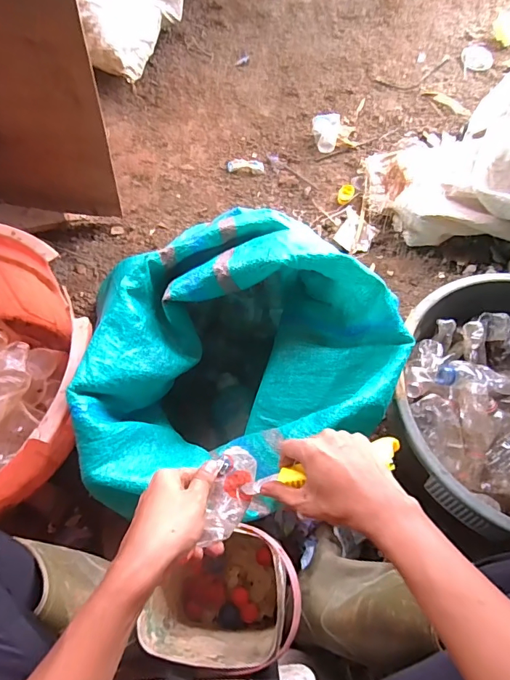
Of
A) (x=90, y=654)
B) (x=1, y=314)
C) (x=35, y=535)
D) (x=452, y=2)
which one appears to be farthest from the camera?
(x=452, y=2)

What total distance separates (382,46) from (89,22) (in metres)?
0.89

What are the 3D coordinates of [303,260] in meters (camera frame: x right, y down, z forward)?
(0.067, -0.111, 0.618)

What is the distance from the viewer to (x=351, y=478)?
38.3 cm

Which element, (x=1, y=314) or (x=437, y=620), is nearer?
(x=437, y=620)

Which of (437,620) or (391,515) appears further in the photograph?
(391,515)

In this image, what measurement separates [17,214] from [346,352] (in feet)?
2.99

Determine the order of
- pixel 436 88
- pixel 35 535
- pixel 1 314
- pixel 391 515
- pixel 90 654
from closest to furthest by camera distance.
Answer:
pixel 90 654
pixel 391 515
pixel 35 535
pixel 1 314
pixel 436 88

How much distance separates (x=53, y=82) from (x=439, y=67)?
1184 mm

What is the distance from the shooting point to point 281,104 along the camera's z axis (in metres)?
1.34

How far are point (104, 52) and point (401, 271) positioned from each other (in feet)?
3.30

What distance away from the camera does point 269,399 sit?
70.5 cm

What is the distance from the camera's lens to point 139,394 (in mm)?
682

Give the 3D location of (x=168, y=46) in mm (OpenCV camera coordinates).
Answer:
(-279, -951, 1439)

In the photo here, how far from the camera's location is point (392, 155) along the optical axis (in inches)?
45.99

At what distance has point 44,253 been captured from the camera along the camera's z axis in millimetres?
764

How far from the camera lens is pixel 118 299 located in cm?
67.0

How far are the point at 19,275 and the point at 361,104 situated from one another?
107.3cm

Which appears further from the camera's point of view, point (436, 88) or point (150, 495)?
point (436, 88)

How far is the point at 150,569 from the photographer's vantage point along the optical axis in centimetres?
33.6

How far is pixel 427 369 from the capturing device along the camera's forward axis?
707 mm

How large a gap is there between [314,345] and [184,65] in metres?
1.17

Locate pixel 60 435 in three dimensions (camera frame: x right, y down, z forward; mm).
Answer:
(-332, 163, 759)
